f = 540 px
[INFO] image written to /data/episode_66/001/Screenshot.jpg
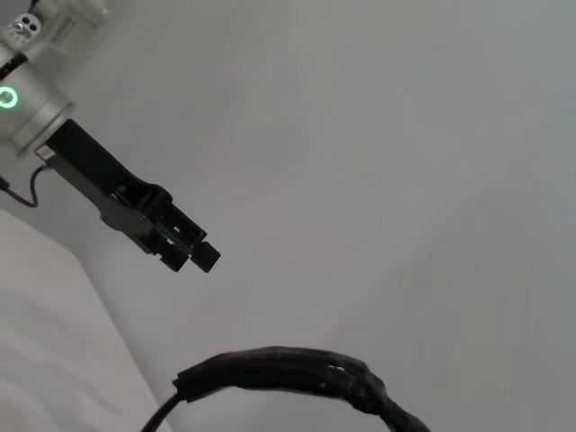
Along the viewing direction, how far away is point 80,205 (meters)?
0.828 m
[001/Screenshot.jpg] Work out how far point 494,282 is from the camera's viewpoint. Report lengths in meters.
0.489 m
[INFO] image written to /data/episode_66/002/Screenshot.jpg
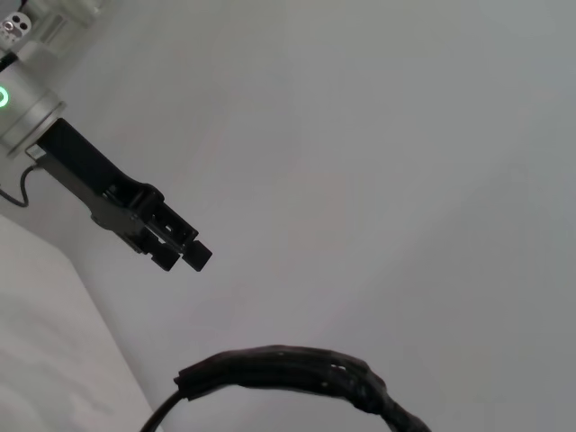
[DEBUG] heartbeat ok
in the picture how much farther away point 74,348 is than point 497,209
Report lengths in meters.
0.083 m
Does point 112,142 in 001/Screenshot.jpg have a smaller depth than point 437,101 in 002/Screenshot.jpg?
no
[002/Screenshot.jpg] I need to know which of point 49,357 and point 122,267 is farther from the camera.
point 122,267
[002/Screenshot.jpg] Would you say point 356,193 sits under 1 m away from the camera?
yes
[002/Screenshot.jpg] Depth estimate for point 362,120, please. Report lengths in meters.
0.628 m
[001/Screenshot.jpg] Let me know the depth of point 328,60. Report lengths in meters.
0.693 m
